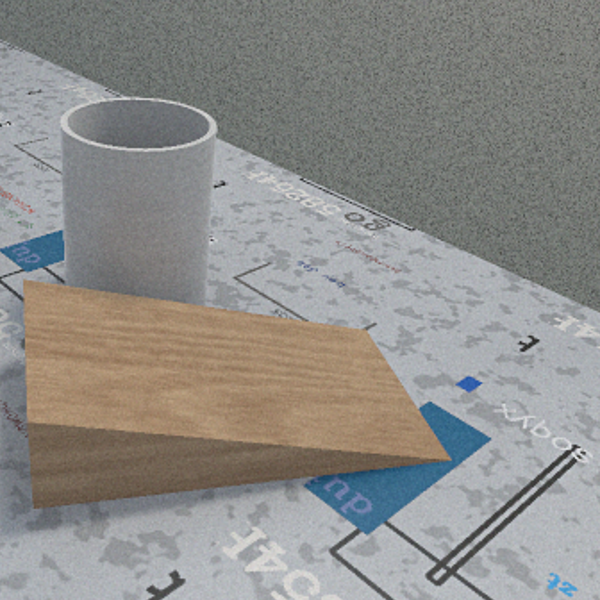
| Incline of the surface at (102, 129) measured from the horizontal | 90° |
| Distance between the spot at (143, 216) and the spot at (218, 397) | 8.7 cm |
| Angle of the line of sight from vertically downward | 59° |
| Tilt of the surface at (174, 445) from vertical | 1° |
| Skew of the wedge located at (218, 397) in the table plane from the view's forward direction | 69° |
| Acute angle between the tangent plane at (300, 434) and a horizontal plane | 14° |
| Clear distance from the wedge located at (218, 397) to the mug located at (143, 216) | 0.6 cm |
